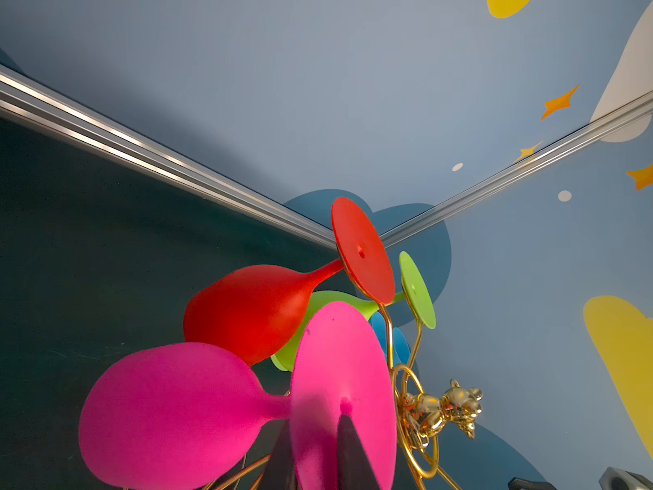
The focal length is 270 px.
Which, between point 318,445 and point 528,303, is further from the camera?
point 528,303

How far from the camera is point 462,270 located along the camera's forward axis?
78.9cm

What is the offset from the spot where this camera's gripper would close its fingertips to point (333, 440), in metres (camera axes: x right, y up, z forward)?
(0.006, 0.004, -0.009)

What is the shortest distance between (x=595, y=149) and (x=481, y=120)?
35.4 cm

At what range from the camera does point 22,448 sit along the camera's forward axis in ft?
0.674

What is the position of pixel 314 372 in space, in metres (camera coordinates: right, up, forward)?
(-0.004, -0.039, 0.087)

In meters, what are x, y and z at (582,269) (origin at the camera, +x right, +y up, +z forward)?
(0.588, -0.055, 0.655)

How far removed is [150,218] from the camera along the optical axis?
395 millimetres

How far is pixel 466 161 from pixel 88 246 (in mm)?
722

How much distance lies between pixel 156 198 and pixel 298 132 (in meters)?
0.238

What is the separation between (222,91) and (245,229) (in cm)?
25.5

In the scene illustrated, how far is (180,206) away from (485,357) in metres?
0.787

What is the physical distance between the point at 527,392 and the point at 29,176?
97.7 cm

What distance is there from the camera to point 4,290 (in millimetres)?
239

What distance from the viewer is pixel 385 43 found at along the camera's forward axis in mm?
370

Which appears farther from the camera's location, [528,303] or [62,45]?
[528,303]

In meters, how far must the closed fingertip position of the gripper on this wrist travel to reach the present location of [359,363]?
0.033

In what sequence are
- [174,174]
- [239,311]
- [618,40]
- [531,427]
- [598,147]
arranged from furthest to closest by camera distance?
[598,147], [531,427], [618,40], [174,174], [239,311]

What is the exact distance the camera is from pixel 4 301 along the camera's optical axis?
0.237 m

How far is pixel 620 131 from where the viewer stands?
26.48 inches

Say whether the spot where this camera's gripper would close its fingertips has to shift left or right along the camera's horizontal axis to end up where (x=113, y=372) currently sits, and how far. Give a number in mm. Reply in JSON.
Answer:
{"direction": "left", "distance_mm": 108}

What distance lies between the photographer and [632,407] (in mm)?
568

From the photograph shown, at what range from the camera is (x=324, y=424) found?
8.0cm

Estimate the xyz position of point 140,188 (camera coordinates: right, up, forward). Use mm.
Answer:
(-273, 75, 401)

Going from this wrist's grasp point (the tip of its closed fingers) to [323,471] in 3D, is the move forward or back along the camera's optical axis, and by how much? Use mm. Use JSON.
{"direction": "back", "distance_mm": 18}

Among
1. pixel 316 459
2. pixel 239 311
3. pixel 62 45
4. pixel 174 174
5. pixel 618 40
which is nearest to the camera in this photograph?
pixel 316 459

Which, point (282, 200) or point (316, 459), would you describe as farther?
point (282, 200)
